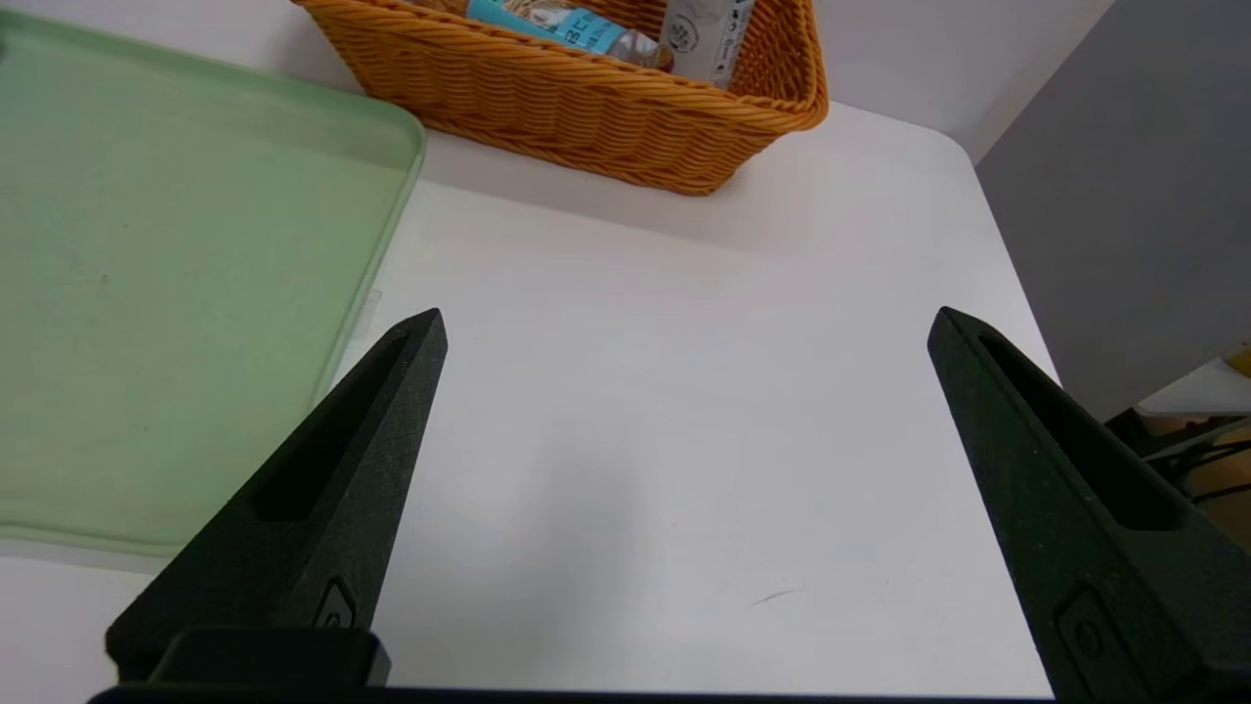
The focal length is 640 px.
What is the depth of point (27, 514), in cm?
21.6
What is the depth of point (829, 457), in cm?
31.1
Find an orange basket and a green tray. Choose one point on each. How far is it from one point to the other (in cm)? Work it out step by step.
Orange basket: at (640, 125), depth ≈ 34.8 cm
Green tray: at (206, 179), depth ≈ 31.6 cm
Gap in the image plane ≈ 22.2 cm
Depth gap = 34.8 - 31.6 = 3.2 cm
Distance = √(gap in the image plane² + depth gap²) = √(22.2² + 3.2²) = 22.4 cm
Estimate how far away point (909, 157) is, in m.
0.50
